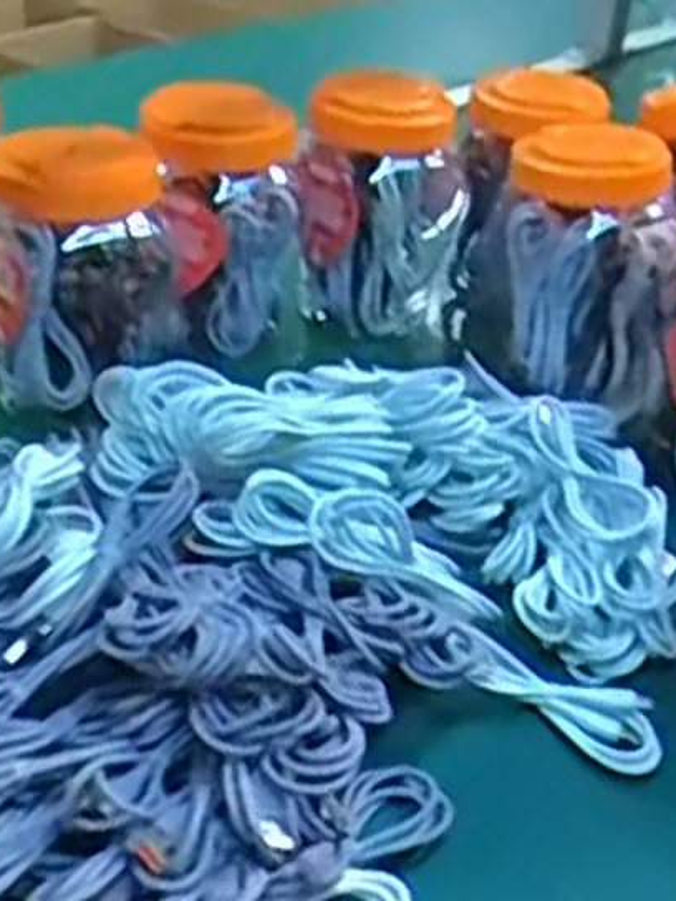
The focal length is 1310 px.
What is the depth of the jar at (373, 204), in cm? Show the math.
Endpoints: (380, 70), (380, 338)
True size ≈ 17.6 cm
Size in the image = 338 - 70 = 268 px
Depth = focal length · true size / size in the image = 1310 · 17.6 / 268 = 86.0 cm
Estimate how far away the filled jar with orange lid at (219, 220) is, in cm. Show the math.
Endpoints: (176, 81), (243, 358)
True size ≈ 17.5 cm
Size in the image = √((243 - 176)² + (358 - 81)²) = 285 px
Depth = focal length · true size / size in the image = 1310 · 17.5 / 285 = 80.4 cm
